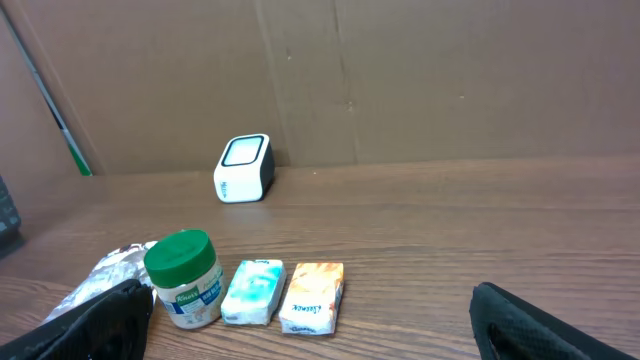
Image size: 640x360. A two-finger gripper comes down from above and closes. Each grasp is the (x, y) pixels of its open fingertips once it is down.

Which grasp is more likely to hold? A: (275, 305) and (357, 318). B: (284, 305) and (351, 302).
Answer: B

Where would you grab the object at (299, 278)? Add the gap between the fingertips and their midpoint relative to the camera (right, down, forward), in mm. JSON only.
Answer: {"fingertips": [[276, 326], [352, 283]], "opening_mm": 90, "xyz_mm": [-1, 128, 331]}

